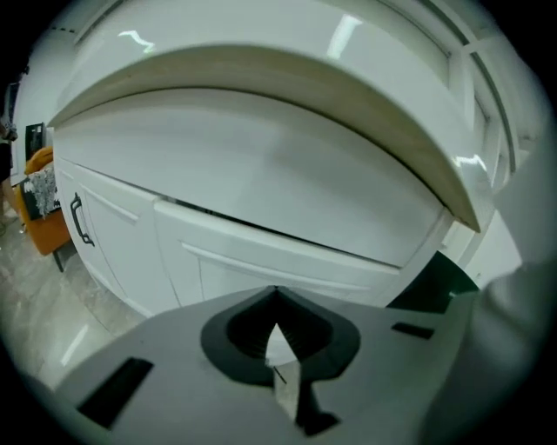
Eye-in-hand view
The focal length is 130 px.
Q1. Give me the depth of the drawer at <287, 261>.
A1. 118 millimeters.

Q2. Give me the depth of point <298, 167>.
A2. 83 millimeters.

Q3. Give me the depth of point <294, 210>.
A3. 97 millimeters.

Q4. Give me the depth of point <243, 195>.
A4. 93 millimeters.

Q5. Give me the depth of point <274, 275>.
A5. 128 millimeters.

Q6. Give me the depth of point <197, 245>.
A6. 128 millimeters.

